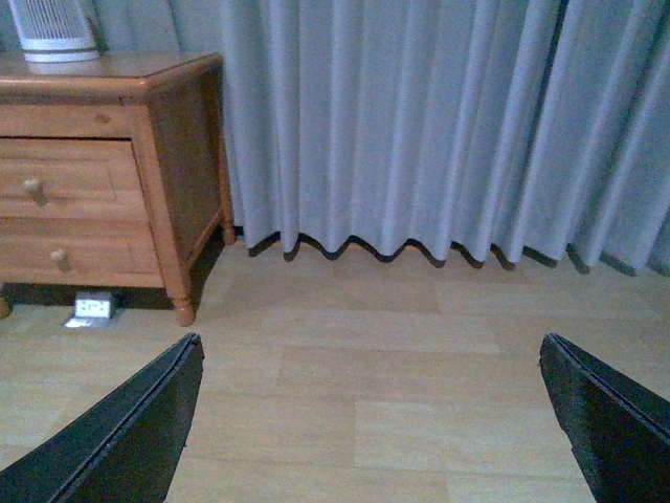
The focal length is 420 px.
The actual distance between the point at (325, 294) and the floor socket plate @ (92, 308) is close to 53.8 centimeters.
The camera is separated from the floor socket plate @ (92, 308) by 95.2 centimeters.
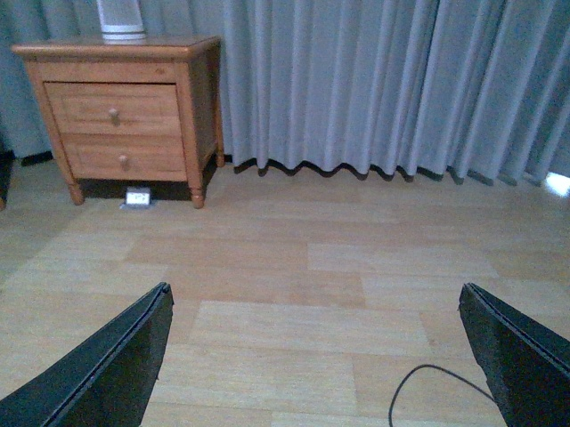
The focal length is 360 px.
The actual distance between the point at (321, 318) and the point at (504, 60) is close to 99.4 centimeters.
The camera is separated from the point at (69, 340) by 74.2 centimeters.
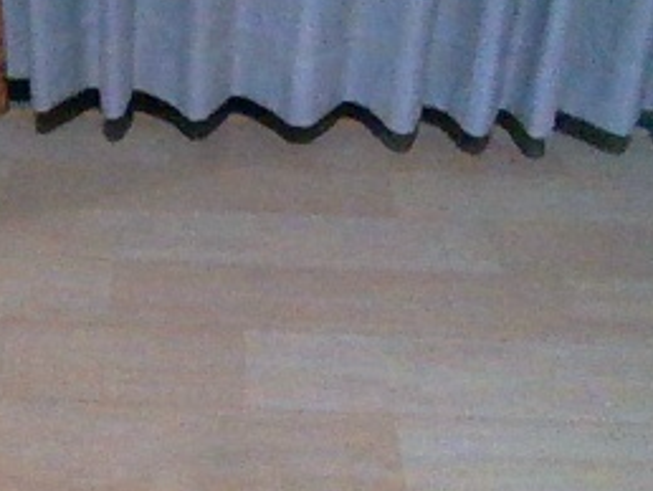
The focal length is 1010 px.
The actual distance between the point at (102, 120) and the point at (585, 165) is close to 68.0 centimeters.
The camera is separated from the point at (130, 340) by 101.7 centimeters.
